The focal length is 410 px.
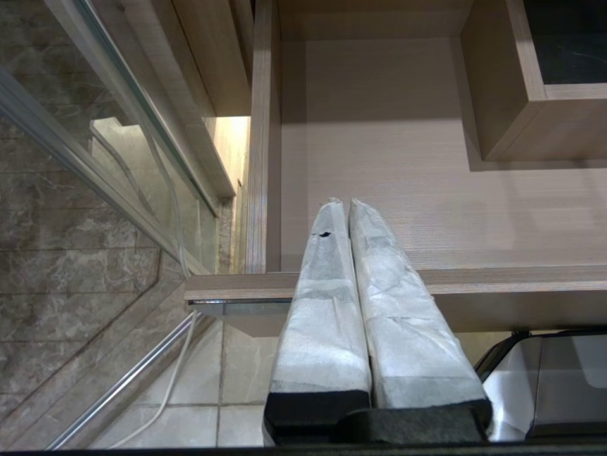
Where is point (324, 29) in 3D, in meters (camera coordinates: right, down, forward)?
(0.026, -0.254, 0.524)

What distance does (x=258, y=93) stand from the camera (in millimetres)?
386

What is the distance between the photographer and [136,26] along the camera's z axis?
367mm

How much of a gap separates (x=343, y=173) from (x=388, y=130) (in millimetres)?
82

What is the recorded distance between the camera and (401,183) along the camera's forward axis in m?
0.47

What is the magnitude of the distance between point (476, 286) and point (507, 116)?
0.24 meters

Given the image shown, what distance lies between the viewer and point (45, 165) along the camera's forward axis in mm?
735

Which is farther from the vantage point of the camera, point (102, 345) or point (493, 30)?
point (102, 345)

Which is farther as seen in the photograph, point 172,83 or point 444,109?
point 444,109

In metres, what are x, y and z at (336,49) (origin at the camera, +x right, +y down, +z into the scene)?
(0.042, -0.235, 0.536)

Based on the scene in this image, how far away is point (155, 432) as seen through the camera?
0.59 meters

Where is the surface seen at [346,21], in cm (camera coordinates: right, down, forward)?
(5.3, -25.9, 51.4)

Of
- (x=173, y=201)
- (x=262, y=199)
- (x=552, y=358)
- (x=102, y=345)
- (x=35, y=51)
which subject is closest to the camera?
(x=35, y=51)

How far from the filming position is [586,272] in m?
0.26

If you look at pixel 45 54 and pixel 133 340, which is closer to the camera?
pixel 45 54

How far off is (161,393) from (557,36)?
0.67 meters

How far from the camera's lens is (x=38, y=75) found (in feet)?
0.83

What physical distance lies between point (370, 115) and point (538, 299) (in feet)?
1.00

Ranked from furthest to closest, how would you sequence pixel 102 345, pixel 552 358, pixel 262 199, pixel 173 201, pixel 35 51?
pixel 102 345 > pixel 173 201 > pixel 552 358 > pixel 262 199 > pixel 35 51

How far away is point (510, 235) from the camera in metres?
0.45

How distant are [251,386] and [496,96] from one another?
0.51 metres

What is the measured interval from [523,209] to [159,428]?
1.882 feet

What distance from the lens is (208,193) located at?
624mm
